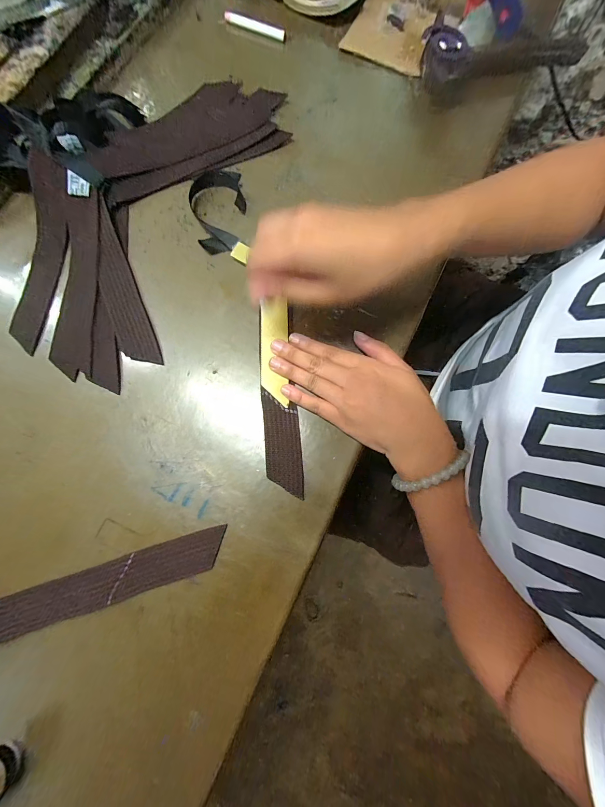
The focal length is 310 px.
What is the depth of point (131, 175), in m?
0.309
